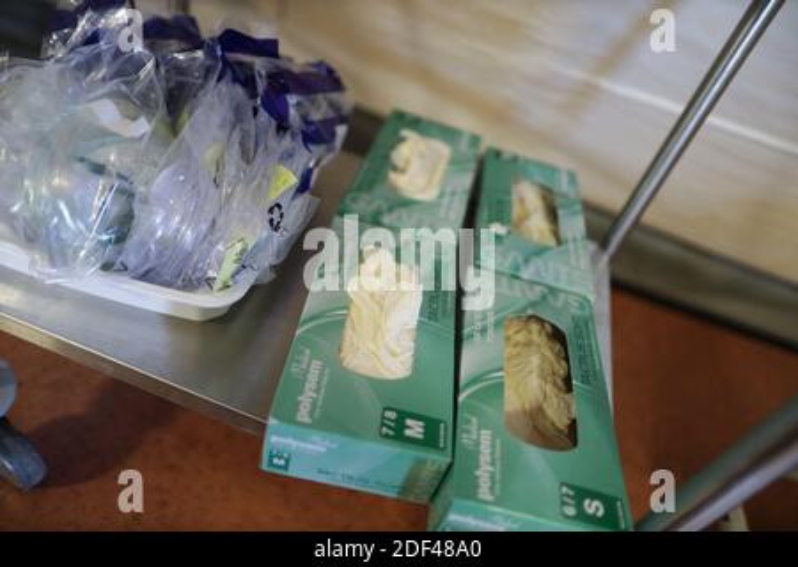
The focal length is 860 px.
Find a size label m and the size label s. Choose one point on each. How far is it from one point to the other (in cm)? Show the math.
Size label m: pixel (412, 427), depth: about 57.8 cm
Size label s: pixel (591, 507), depth: about 57.1 cm
Gap in the image plane: about 12.9 cm
Depth gap = 57.8 - 57.1 = 0.7 cm
Total distance = sqrt(gap in the image plane^2 + depth gap^2) = sqrt(12.9^2 + 0.7^2) = 12.9 cm
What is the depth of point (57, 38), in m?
0.690
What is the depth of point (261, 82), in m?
0.710
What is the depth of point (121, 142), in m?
0.652
